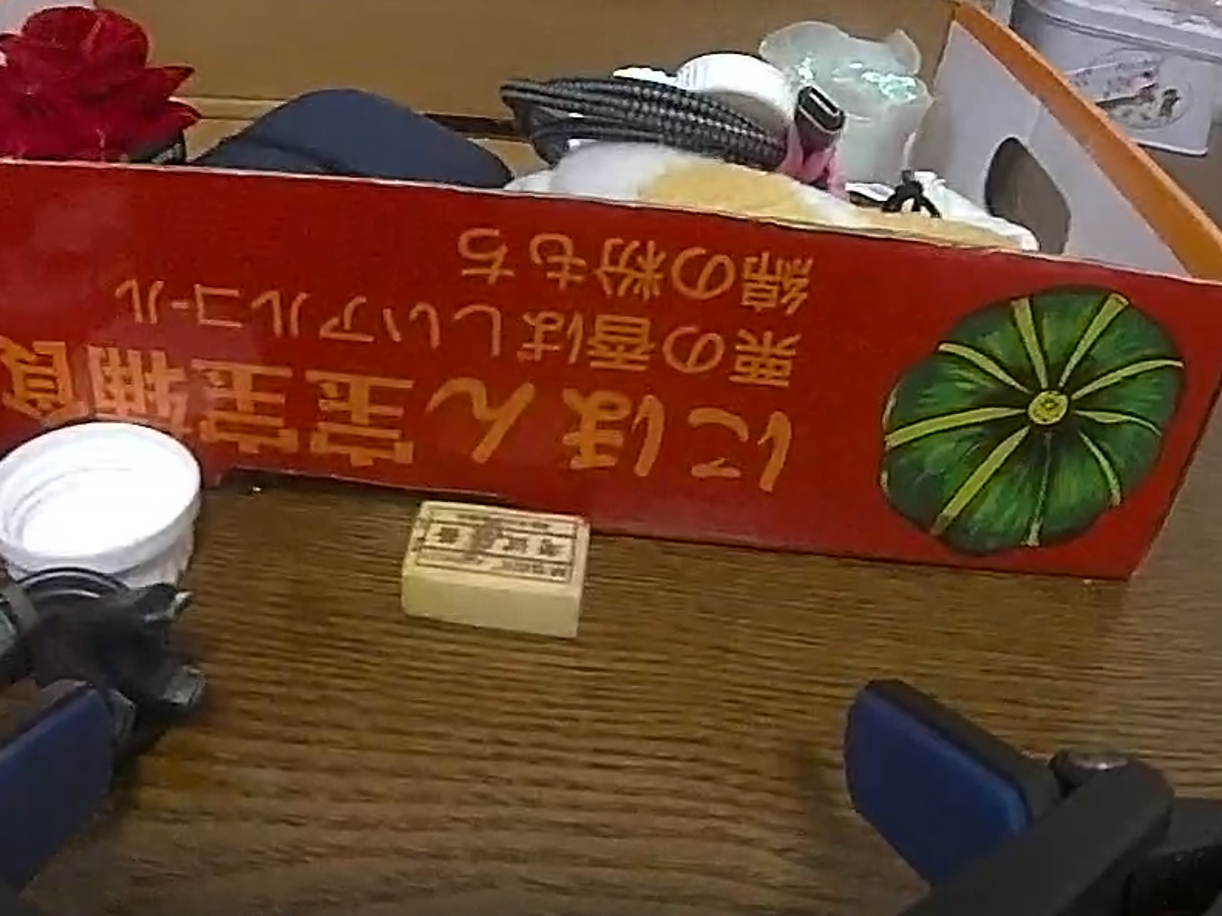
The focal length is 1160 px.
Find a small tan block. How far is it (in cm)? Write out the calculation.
Position in the image: (493, 566)
Edges: (401, 558), (584, 580)
Size in pixels = √((584 − 401)² + (580 − 558)²) = 184 px
Physical size ≈ 3.2 cm
Distance from the camera = focal length × physical size ÷ size in pixels = 1160 × 3.2 ÷ 184 = 20.2 cm
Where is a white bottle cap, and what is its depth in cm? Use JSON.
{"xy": [91, 502], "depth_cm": 20.2}
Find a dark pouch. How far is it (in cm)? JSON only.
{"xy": [356, 135], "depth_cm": 29.2}
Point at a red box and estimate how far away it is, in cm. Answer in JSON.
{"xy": [485, 365], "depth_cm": 20.3}
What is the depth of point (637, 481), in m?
0.214
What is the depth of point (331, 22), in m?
0.397
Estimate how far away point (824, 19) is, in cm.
36.9
